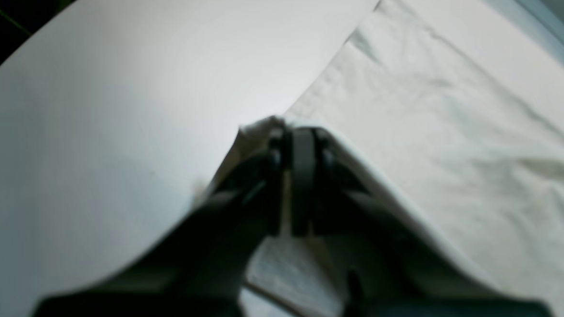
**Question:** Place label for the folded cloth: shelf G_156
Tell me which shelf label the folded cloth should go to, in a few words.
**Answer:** Shelf G_156

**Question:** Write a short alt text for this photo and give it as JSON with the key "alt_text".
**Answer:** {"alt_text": "A blurry close-up of a dark gripper over a pale cloth on a light surface"}

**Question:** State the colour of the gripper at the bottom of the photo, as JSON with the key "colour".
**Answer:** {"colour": "black"}

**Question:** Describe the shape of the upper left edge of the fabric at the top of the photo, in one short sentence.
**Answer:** It is a mostly straight edge running diagonally.

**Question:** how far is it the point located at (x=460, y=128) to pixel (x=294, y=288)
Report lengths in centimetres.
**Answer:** Roughly 23.1cm.

